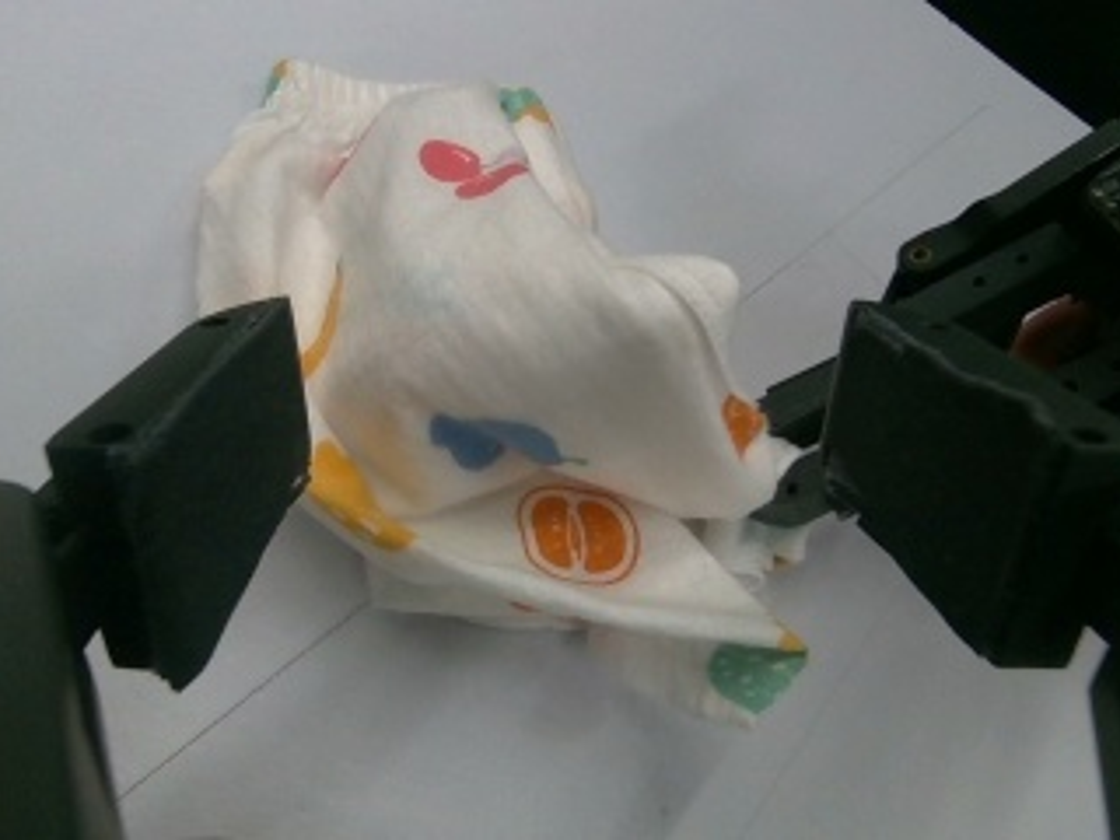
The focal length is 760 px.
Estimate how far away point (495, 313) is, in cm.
13.1
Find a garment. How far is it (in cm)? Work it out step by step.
Position in the image: (502, 313)
Endpoints: (365, 562), (637, 257)
Size in the image = √((637 − 365)² + (562 − 257)²) = 409 px
Real size ≈ 7.5 cm
Distance from the camera = focal length × real size / size in the image = 760 × 7.5 / 409 = 13.9 cm
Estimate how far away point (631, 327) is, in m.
0.126
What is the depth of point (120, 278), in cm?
18.5
